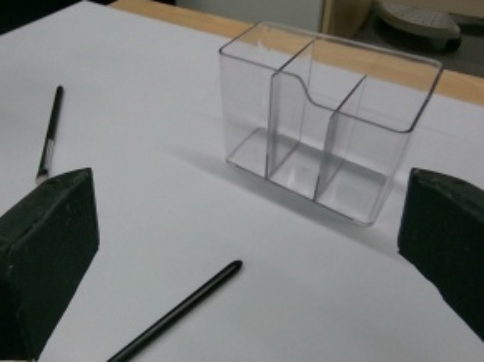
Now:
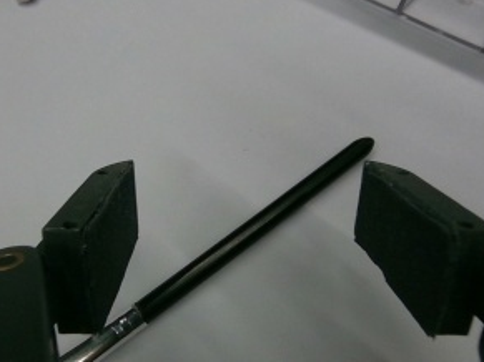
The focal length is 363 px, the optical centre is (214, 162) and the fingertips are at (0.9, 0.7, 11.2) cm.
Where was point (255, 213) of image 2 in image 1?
[166, 313]
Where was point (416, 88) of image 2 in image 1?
[272, 227]
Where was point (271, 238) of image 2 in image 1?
[174, 328]
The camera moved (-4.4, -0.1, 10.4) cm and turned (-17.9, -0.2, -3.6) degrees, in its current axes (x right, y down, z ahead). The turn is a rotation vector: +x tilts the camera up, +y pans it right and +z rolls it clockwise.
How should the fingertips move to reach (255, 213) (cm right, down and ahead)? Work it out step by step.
Same point in image 1: (166, 313)
Lens distortion: small
With the camera's turn undone = (166, 313) rotated by (17.9, 0.2, 3.6) degrees = (165, 189)
Disparity in x = 165 - 255 = -90 px
Pixels from centre = 165 - 214 = -49 px
Depth = (focal length * move right - pixels from centre * move ahead) / disparity = (363 * (-4.4) - (-49) * 10.4) / (-90) = (-1597.2 - (-509.6)) / (-90) = -1087.6 / (-90) = 12.1 cm
Right of the camera = (x - centre x) * depth / focal length = (255 - 214) * 12.1 / 363 = 1.4 cm
Down from the camera = (y - centre y) * depth / focal length = (213 - 162) * 12.1 / 363 = 1.7 cm
Offset = (right, down, depth) - fingertips = (1.4, 1.7, 12.1) - (0.9, 0.7, 11.2) = (0.5, 1.0, 0.9) cm
Between the fingers? maybe
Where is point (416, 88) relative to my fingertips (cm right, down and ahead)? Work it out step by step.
Same point in image 1: (272, 227)
Lens distortion: small
With the camera's turn undone = (272, 227) rotated by (17.9, 0.2, 3.6) degrees = (272, 116)
Disparity in x = 272 - 416 = -144 px
Pixels from centre = 272 - 214 = 58 px
Depth = (focal length * move right - pixels from centre * move ahead) / disparity = (363 * (-4.4) - 58 * 10.4) / (-144) = (-1597.2 - 603.2) / (-144) = -2200.4 / (-144) = 15.3 cm
Right of the camera = (x - centre x) * depth / focal length = (416 - 214) * 15.3 / 363 = 8.5 cm
Down from the camera = (y - centre y) * depth / focal length = (88 - 162) * 15.3 / 363 = -3.1 cm
Offset = (right, down, depth) - fingertips = (8.5, -3.1, 15.3) - (0.9, 0.7, 11.2) = (7.6, -3.8, 4.1) cm
Between the fingers? no
